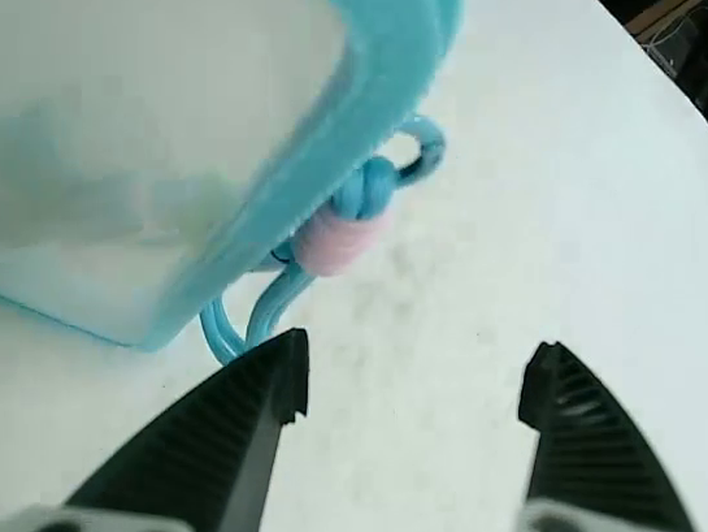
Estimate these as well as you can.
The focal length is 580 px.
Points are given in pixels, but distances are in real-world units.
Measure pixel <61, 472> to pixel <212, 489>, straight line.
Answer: about 15.6 centimeters
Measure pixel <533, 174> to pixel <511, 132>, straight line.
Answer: about 2.8 centimeters
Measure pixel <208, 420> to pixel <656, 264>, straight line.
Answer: about 34.8 centimeters
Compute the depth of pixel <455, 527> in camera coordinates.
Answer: about 27.0 centimeters
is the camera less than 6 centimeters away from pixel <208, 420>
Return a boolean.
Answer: false
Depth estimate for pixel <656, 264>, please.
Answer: about 37.3 centimeters
